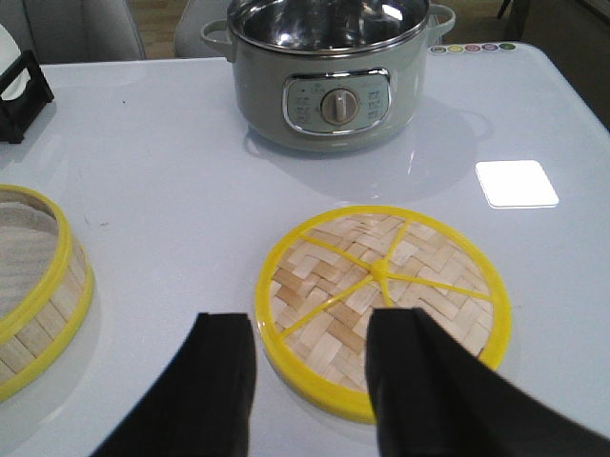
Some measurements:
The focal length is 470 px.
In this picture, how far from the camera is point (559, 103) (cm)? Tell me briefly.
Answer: Along the camera's viewing axis, point (559, 103) is 65.4 cm out.
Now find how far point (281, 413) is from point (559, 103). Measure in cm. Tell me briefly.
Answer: The actual distance between point (559, 103) and point (281, 413) is close to 56.4 cm.
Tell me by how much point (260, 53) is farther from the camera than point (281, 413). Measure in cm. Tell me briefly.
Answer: Along the optical axis, point (260, 53) is offset behind point (281, 413) by 14.2 cm.
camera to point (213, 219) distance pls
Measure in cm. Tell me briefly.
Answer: The z-distance from the camera to point (213, 219) is 51.9 cm.
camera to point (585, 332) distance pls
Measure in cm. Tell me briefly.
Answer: Relative to the camera, point (585, 332) sits at a depth of 40.3 cm.
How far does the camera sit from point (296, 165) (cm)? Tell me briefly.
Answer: Relative to the camera, point (296, 165) sits at a depth of 58.2 cm.
